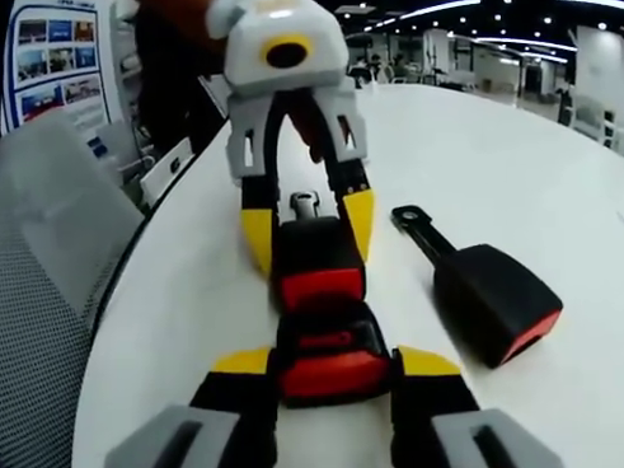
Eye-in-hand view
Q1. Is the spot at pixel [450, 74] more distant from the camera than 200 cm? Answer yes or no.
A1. Yes

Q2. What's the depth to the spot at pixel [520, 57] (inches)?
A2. 136 in

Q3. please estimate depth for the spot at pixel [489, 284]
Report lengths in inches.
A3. 5 in

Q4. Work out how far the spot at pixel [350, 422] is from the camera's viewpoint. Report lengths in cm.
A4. 10 cm

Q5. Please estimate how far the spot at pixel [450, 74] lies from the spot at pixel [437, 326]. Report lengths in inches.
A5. 248 in

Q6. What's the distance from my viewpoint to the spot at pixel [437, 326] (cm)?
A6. 13 cm

